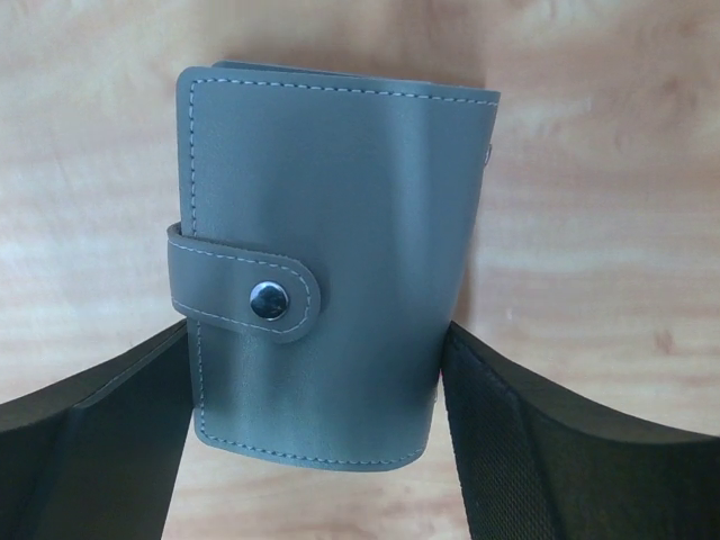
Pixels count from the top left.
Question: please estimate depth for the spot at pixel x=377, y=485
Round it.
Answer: ~7 inches

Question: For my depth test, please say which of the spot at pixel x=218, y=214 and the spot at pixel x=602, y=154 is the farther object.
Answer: the spot at pixel x=602, y=154

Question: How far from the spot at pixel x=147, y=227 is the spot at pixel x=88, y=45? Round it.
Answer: ~2 inches

